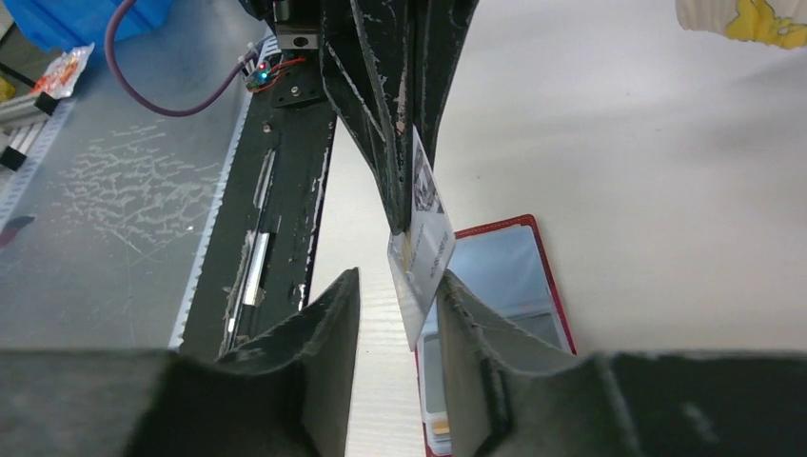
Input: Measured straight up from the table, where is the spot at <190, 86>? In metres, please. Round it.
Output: 0.00
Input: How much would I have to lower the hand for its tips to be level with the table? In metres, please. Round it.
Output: 0.15
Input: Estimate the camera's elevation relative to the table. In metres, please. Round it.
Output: 0.28
